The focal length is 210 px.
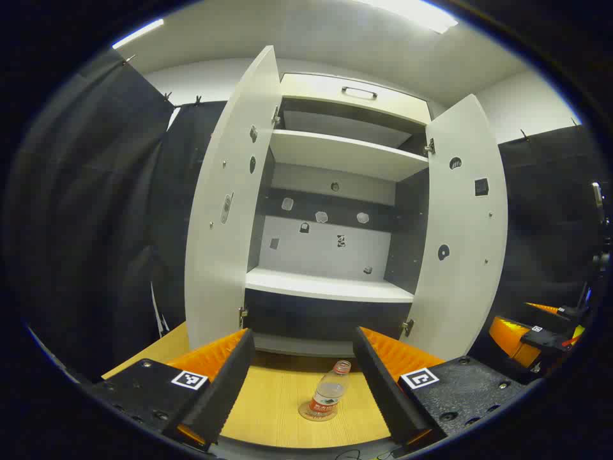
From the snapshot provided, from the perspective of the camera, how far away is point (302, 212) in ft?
2.477

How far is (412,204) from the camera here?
24.23 inches

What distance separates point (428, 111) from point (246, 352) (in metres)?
0.841

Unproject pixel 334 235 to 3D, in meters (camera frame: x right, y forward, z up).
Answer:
(0.103, 0.752, -0.023)

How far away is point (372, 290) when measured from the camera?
557 mm

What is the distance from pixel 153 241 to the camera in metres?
0.826

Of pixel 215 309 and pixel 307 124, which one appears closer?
pixel 215 309

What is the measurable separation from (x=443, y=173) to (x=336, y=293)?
0.457m

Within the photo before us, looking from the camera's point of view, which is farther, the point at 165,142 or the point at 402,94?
the point at 165,142

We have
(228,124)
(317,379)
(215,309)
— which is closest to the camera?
(228,124)

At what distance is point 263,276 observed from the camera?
56.7 centimetres

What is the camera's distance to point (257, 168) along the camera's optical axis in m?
0.433

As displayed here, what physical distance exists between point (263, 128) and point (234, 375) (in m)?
0.486

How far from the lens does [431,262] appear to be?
0.438m

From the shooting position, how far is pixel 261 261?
740 mm

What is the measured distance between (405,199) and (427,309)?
446mm

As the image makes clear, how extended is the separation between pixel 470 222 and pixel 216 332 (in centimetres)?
53.6

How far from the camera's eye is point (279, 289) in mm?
467

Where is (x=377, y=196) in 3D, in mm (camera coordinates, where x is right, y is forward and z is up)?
(283, 768, 152)

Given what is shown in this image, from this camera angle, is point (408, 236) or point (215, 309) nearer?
point (215, 309)

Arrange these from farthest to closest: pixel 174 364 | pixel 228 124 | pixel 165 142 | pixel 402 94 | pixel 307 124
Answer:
pixel 165 142
pixel 307 124
pixel 402 94
pixel 228 124
pixel 174 364

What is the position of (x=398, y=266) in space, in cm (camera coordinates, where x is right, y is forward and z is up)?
(31.6, 64.4, -14.0)

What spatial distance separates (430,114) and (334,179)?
48.3 centimetres
